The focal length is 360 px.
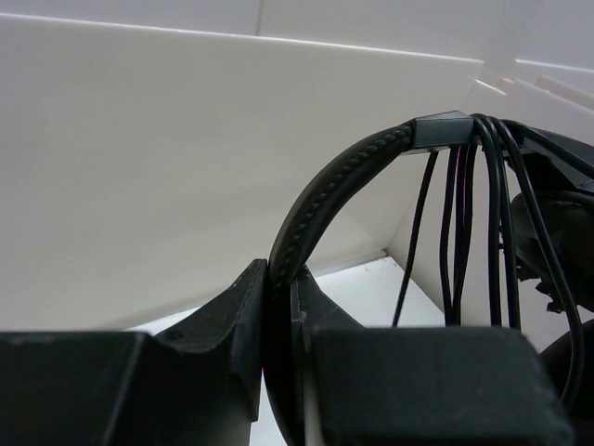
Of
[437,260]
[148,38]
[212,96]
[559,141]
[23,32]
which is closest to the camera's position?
[559,141]

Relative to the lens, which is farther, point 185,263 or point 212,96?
point 185,263

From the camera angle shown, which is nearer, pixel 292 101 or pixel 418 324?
pixel 292 101

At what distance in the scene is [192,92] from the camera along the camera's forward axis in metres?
0.486

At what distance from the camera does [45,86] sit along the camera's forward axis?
0.399 m

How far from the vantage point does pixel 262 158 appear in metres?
0.623

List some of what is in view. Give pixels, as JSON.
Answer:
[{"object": "stitched band", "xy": [330, 182]}]

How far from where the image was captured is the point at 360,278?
3.205ft

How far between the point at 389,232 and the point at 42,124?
0.869 m

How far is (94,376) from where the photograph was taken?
31 millimetres

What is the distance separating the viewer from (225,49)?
18.63 inches

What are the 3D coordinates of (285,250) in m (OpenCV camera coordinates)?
(-0.004, 0.007, 0.115)

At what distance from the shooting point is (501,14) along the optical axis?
2.345 feet

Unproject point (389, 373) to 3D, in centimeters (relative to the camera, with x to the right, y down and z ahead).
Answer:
(0.8, 1.3, 3.3)

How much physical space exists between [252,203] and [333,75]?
0.266 m

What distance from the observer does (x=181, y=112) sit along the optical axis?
1.627 feet

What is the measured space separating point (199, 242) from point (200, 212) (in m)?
0.075

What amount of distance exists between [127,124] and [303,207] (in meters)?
0.437
